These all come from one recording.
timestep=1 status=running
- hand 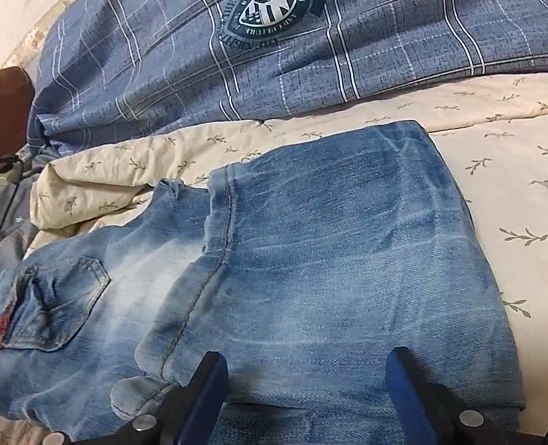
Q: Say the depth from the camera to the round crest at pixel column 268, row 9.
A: 38.1cm
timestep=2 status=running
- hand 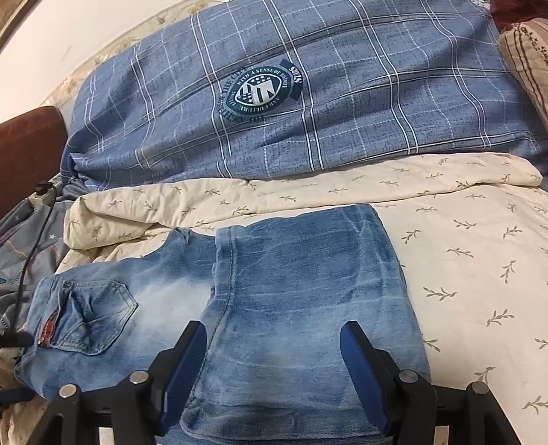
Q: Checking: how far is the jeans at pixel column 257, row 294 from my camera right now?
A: 19.9cm
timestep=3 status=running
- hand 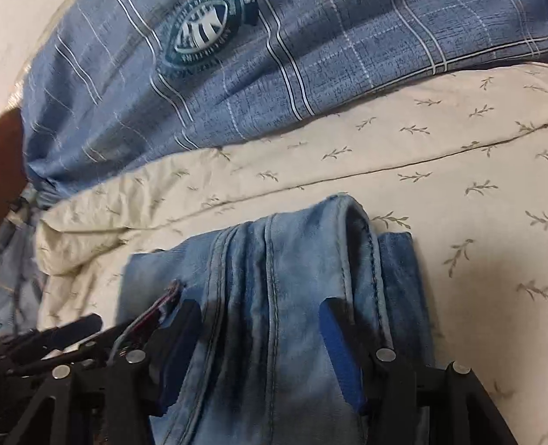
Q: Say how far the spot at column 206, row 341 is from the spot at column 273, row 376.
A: 3.5cm
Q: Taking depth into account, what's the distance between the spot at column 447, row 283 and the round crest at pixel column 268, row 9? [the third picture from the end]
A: 41.7cm
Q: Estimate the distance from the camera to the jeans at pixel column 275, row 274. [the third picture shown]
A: 12.6cm
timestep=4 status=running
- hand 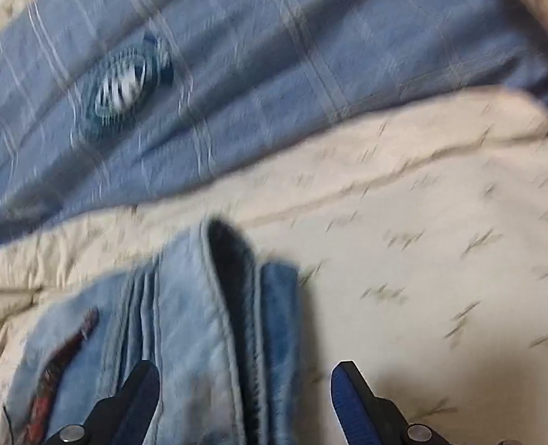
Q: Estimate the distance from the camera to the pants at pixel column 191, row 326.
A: 15.0cm
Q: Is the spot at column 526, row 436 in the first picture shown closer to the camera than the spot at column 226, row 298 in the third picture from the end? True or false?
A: True
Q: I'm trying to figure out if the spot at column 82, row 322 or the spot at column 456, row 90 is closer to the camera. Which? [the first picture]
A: The spot at column 82, row 322
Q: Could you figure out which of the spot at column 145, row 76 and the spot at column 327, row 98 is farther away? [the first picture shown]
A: The spot at column 145, row 76
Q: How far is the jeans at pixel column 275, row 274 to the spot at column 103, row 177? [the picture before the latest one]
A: 40.2cm
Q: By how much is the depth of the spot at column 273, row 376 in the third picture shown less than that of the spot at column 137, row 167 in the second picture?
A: 34.9cm
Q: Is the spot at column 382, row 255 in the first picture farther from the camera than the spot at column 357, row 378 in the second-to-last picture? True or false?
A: True
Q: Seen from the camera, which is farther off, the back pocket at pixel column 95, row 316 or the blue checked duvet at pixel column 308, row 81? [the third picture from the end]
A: The blue checked duvet
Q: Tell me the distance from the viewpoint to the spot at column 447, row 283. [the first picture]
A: 11.4cm
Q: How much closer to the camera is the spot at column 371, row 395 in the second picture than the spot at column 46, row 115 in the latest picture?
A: 35.8cm
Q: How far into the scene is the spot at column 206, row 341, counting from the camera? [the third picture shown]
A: 11.1cm
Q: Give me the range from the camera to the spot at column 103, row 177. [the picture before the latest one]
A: 38.5cm
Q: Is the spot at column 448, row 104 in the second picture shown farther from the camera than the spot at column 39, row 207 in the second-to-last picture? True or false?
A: False
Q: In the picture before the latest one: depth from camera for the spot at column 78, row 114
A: 38.1cm
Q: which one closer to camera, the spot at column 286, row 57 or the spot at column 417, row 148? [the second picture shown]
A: The spot at column 417, row 148
